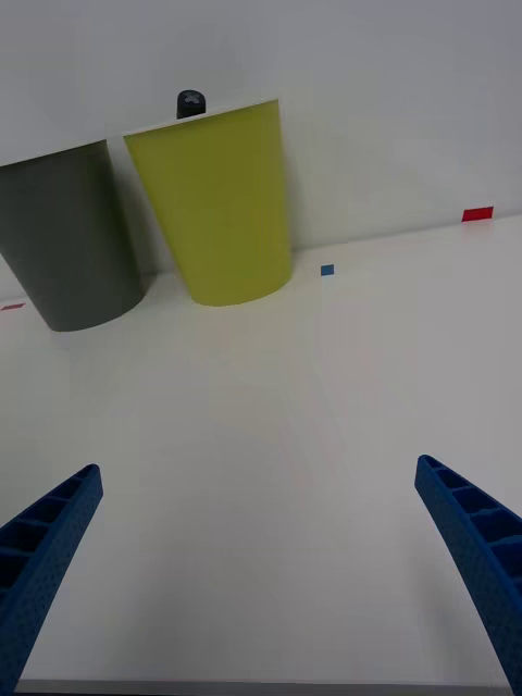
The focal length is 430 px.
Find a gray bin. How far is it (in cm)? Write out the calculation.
Location: (71, 239)
Edges: (42, 156), (88, 327)
Apparent size = sqrt((88 - 42)**2 + (327 - 156)**2) = 177 px
Physical size ~ 23.1 cm
Depth = focal length * physical size / apparent size = 430 * 23.1 / 177 = 56.1 cm
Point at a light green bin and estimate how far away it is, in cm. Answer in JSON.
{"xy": [223, 206], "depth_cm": 50.7}
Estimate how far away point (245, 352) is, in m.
0.47
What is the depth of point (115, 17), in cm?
55.5
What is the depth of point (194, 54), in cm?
57.2
